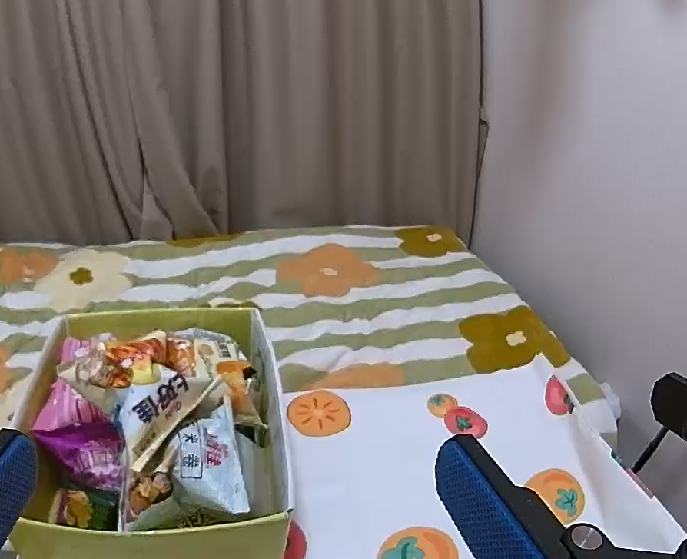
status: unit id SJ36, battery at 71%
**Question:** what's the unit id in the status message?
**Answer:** the unit id is SJ36.

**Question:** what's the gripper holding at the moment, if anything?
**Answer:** nothing

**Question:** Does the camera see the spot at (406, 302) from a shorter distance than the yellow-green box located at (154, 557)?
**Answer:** no

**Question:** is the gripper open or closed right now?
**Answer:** it's open

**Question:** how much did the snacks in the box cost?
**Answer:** can't tell from the photo

